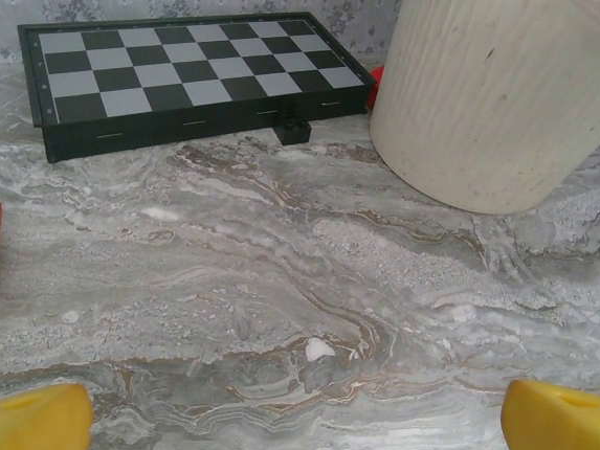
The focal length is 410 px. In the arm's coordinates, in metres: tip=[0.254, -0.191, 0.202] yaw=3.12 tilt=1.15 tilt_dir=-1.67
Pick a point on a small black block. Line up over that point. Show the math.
Small black block: at (290, 130)
Spot straight below the gripper: below the image
Offset right in the image ≈ 0.023 m
Offset up in the image ≈ 0.345 m
Image right, in the arm's axes = (cos(yaw), sin(yaw)) = (cos(3.12), sin(3.12)) = (-1.000, 0.022)
Image up, in the arm's axes = (-sin(yaw), cos(yaw)) = (-0.022, -1.000)
Move = offset right * image right + offset up * image up = 0.023 * (-1.000, 0.022) + 0.345 * (-0.022, -1.000) = (-0.031, -0.344) m
New position = tip + move = (0.254, -0.191) + (-0.031, -0.344) = (0.223, -0.535) m
Length of the move = sqrt((-0.031)^2 + (-0.344)^2) = 0.345 m
Lined up already (within 0.02 m)? 0.345 >= 0.02, so no
